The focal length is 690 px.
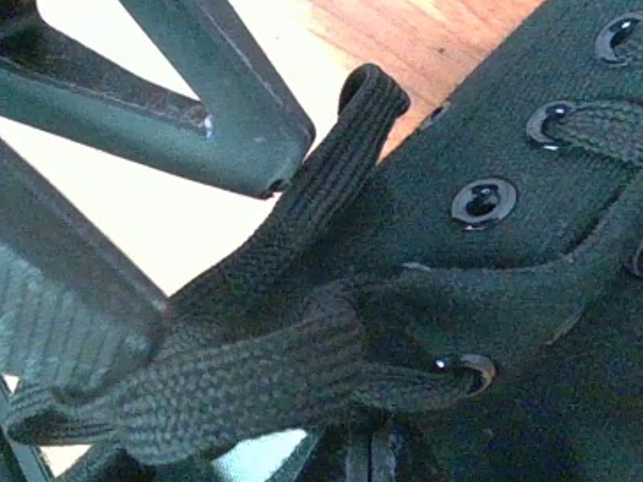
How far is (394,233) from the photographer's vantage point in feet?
0.332

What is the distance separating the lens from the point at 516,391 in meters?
0.105

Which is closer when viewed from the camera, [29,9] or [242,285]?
[242,285]

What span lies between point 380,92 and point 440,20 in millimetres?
58

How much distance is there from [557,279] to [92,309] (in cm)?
5.1

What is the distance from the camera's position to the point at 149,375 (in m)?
0.077

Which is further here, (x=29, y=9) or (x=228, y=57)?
(x=29, y=9)

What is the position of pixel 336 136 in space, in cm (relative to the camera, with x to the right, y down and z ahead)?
(0.2, -1.7, 11.0)

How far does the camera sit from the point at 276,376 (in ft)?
0.254

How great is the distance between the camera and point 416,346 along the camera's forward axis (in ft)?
0.287

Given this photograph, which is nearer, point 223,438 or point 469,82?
point 223,438

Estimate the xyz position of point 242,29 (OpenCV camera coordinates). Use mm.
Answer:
(-11, -30, 97)

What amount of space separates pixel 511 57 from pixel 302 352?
60mm

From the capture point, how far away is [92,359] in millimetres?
76

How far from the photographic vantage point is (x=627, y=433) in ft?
0.319

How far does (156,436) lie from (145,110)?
5.5cm

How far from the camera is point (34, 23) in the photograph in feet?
0.415

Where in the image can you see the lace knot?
[274,375]
